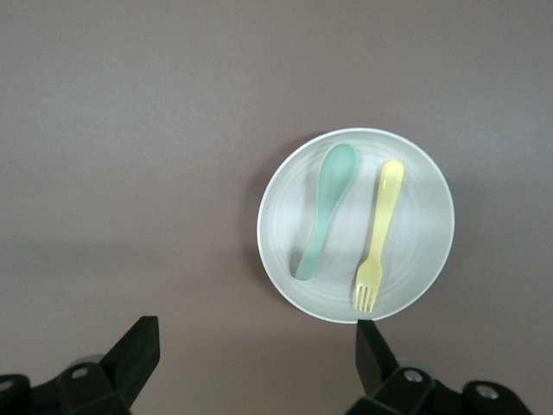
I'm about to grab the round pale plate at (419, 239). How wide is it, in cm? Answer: 19.9 cm.
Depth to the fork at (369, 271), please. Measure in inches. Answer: 14.2 in.
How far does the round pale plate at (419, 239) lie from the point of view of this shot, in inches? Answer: 14.2 in.
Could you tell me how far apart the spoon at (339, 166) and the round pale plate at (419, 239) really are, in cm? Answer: 12.3 cm.
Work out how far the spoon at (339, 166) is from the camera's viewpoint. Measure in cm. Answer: 33.0 cm.
